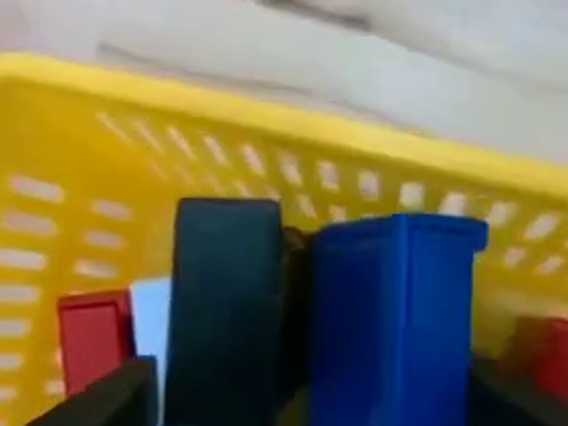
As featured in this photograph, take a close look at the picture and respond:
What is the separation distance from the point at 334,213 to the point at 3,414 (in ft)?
0.266

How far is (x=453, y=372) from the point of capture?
9.4 centimetres

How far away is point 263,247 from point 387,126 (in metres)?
0.067

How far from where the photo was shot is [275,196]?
13.2 centimetres

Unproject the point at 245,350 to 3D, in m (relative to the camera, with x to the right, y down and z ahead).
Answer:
(-0.006, 0.021, 0.098)

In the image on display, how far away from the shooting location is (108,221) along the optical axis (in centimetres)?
14.9

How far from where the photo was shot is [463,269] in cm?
9.7

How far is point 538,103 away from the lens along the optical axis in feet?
0.494

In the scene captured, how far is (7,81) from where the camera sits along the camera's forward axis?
11.2 cm

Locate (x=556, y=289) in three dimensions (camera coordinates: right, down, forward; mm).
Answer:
(56, 16, 137)

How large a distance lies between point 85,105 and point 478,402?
0.261 ft

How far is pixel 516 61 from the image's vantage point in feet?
0.501

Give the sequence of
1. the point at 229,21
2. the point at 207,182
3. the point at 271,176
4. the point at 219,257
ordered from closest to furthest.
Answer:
the point at 219,257 → the point at 271,176 → the point at 207,182 → the point at 229,21

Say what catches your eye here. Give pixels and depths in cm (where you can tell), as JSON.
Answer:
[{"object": "blue block", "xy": [393, 392], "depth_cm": 9.2}, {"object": "yellow basket", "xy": [405, 142]}]

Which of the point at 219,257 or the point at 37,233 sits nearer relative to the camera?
the point at 219,257

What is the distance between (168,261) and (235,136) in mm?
65

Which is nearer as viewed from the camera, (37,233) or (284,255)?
(284,255)

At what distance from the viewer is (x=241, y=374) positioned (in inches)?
3.84
